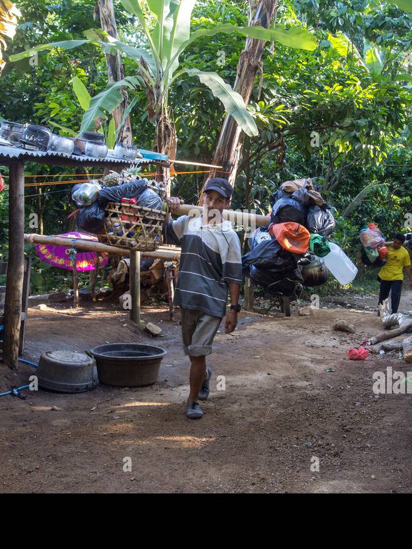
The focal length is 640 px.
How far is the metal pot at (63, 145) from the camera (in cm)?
670.3
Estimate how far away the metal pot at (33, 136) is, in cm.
646.1
